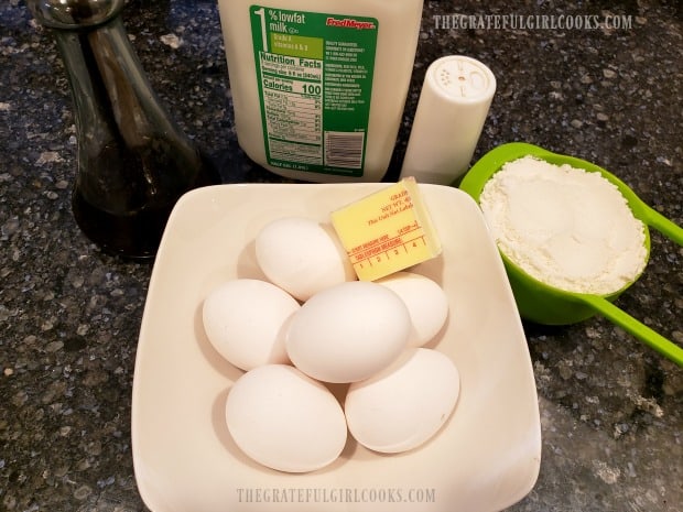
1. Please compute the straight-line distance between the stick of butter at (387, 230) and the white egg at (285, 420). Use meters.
About 0.106 m.
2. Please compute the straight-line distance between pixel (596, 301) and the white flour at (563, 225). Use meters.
About 0.055 m.
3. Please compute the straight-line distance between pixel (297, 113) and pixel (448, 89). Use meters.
About 0.082 m.
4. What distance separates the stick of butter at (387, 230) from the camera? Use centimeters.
About 43.8 cm.
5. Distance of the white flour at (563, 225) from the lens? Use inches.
About 19.0 in.
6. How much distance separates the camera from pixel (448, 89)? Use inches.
About 18.6 in.
